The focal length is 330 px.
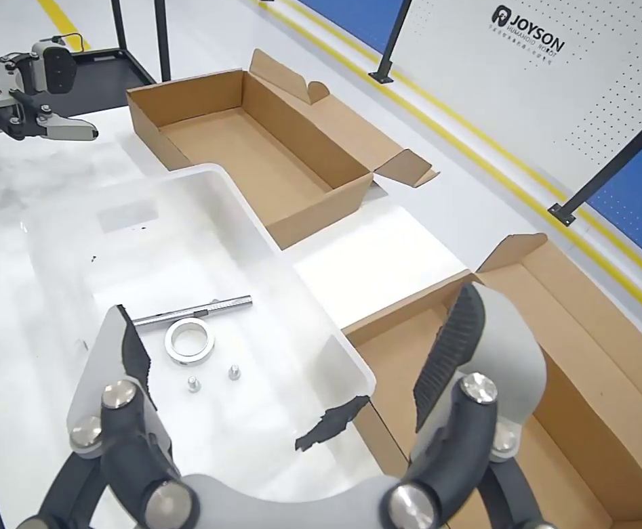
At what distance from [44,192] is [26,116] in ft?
0.400

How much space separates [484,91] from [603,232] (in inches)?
35.26

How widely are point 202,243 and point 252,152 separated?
0.213 meters

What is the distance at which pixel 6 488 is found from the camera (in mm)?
226

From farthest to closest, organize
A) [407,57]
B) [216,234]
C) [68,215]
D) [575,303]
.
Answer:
1. [407,57]
2. [575,303]
3. [216,234]
4. [68,215]

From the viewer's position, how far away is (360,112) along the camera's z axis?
173.3 cm

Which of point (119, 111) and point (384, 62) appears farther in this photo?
point (384, 62)

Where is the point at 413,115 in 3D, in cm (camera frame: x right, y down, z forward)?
(50.7, -81.0, 184.9)

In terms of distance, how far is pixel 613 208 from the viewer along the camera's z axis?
1.497m

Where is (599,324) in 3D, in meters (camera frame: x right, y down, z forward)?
(0.403, 0.088, 0.478)

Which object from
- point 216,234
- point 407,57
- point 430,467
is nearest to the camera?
point 430,467

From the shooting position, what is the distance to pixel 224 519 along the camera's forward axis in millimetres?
54

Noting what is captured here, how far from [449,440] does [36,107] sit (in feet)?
1.463

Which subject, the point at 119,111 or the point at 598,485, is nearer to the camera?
the point at 598,485

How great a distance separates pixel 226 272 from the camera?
38.9 cm

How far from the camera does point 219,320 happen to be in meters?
0.355

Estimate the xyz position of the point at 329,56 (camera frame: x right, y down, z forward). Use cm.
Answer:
(5.1, -129.2, 206.7)

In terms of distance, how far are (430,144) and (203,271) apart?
1.637 m

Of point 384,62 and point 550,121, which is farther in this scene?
point 384,62

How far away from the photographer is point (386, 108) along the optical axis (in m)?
1.839

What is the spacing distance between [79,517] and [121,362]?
34 millimetres

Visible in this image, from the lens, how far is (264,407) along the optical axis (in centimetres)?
31.6

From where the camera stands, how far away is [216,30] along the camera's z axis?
6.306 ft
